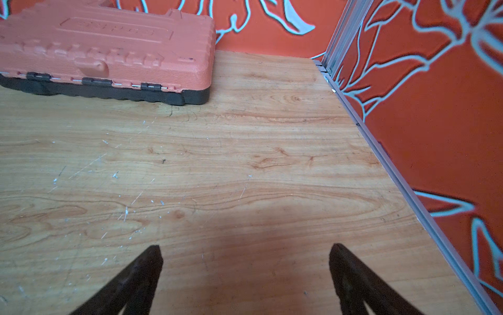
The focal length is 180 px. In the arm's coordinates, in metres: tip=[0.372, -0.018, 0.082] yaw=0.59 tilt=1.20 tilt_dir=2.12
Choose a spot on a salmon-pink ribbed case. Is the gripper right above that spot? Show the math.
Salmon-pink ribbed case: pixel (103, 48)
Spot straight below the gripper: (238, 278)
Gap right in the image ~ -0.176 m
Gap up in the image ~ 0.201 m
Image right, in the arm's axes = (cos(yaw), sin(yaw)) = (cos(0.59), sin(0.59)) = (0.831, 0.556)
Image up, in the arm's axes = (-sin(yaw), cos(yaw)) = (-0.556, 0.831)
Move = gap right * image right + gap up * image up = -0.176 * (0.831, 0.556) + 0.201 * (-0.556, 0.831) = (-0.258, 0.069) m
Target = tip + move = (0.372, -0.018) + (-0.258, 0.069) = (0.114, 0.051) m
Length of the move = sqrt((-0.258)**2 + 0.069**2) = 0.267 m
Lined up (within 0.02 m)? 0.267 >= 0.02, so no
